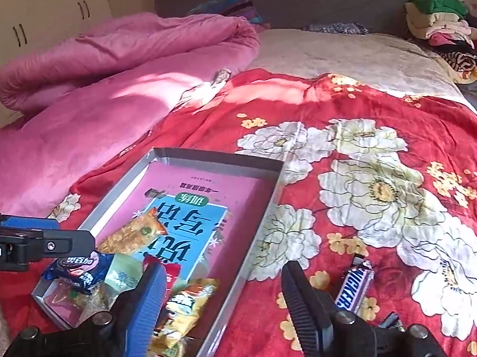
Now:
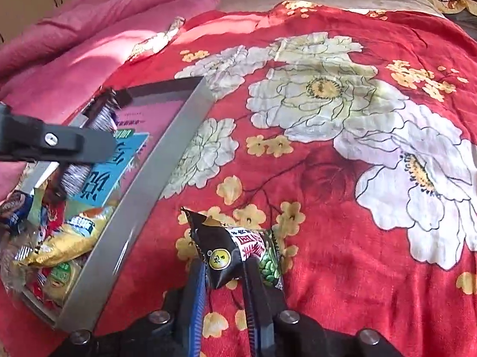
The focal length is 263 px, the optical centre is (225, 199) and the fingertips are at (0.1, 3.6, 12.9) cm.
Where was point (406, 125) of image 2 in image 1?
[445, 236]
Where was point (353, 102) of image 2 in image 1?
[406, 209]
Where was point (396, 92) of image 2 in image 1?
[437, 203]
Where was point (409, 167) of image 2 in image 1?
[445, 271]
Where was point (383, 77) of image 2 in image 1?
[428, 185]
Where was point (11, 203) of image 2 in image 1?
[78, 259]
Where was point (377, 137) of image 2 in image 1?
[426, 247]
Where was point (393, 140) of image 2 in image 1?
[436, 250]
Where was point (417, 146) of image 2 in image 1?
[450, 254]
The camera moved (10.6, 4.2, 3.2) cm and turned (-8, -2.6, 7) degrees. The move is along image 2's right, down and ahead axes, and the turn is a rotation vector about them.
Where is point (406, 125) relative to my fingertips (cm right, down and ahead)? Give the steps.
In image 1: (445, 236)
Lens distortion: too large to triangulate
Estimated depth ≈ 16.8 cm
Right of the camera ≈ 14.5 cm
Down from the camera ≈ -6.0 cm
Offset = (right, down, depth) − fingertips = (14.5, -6.0, 16.8) − (0.1, 3.6, 12.9) = (14.4, -9.6, 3.9) cm
Would the fingertips close on that exact spot? no
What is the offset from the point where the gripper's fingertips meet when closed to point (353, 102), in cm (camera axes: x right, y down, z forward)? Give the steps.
In image 1: (406, 209)
Lens distortion: too large to triangulate
Estimated depth ≈ 21.4 cm
Right of the camera ≈ 12.0 cm
Down from the camera ≈ -9.1 cm
Offset = (right, down, depth) − fingertips = (12.0, -9.1, 21.4) − (0.1, 3.6, 12.9) = (11.9, -12.7, 8.5) cm
Would the fingertips close on that exact spot? no
